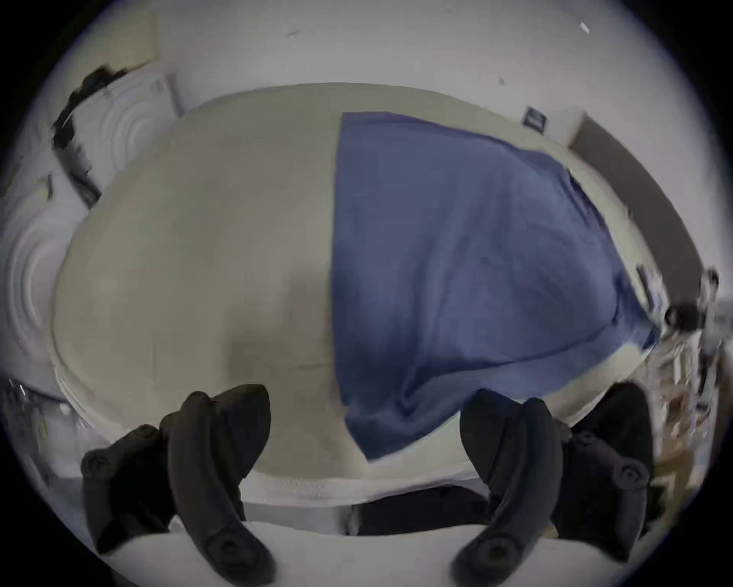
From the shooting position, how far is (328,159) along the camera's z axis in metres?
0.252

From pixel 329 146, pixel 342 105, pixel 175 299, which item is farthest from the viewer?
pixel 342 105

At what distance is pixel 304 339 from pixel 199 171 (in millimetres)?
324

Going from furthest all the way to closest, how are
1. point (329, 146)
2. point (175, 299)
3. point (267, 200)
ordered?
point (329, 146) → point (267, 200) → point (175, 299)

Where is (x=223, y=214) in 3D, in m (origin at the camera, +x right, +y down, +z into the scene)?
(-0.166, -0.092, 0.203)

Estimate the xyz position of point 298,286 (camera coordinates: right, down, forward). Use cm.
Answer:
(-6.0, -0.7, 18.5)

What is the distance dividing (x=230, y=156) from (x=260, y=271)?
243 mm

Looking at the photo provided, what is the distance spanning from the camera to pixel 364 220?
8.46 inches

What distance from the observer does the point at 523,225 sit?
238 millimetres

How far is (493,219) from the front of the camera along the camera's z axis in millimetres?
234

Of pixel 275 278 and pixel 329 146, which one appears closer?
pixel 275 278

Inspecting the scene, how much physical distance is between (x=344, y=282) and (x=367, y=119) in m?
0.349

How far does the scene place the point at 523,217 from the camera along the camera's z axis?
24.4cm

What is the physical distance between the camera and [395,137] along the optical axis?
0.294 meters

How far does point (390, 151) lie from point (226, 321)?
300 millimetres

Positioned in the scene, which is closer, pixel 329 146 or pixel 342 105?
pixel 329 146

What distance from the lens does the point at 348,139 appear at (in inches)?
11.02

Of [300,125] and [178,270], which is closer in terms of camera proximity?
[178,270]

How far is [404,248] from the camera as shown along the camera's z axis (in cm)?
20.7

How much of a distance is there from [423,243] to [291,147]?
24.7cm

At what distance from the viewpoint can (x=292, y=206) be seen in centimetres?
21.3

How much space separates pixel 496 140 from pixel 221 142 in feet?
1.932

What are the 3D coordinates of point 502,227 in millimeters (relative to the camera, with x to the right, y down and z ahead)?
(172, -85, 231)
